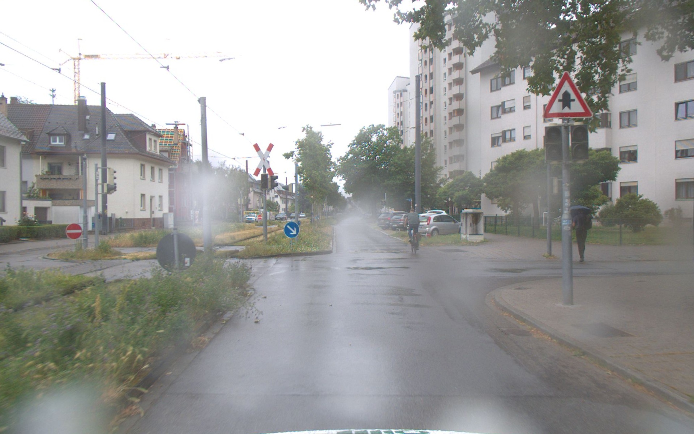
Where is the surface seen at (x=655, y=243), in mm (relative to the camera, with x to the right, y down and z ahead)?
(12853, 1202, 24744)

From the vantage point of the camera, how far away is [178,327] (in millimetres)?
6255

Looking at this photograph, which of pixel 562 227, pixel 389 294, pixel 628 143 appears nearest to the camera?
pixel 389 294

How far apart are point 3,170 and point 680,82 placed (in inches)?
1878

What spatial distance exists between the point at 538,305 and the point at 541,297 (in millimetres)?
943

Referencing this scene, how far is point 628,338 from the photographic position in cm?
701

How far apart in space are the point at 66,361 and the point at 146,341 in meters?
0.77

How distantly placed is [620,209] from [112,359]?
3505 cm

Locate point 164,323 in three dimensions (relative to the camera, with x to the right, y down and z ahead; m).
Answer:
(-1.91, 1.06, 5.91)

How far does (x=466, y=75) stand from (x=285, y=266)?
14022mm

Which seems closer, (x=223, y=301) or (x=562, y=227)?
(x=223, y=301)

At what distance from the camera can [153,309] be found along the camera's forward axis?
550 cm

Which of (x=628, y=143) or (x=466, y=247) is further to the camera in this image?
(x=628, y=143)

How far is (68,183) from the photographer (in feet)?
170

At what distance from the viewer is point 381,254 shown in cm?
2218

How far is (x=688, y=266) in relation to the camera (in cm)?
1702

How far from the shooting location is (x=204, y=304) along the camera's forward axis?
821 centimetres

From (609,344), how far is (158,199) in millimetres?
58306

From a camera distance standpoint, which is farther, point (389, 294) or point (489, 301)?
point (389, 294)

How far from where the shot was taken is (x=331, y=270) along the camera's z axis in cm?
2199

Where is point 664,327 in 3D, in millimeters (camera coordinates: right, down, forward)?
(4075, 1422, 7630)

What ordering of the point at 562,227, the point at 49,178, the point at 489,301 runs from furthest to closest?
1. the point at 49,178
2. the point at 562,227
3. the point at 489,301

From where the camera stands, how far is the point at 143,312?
18.6ft
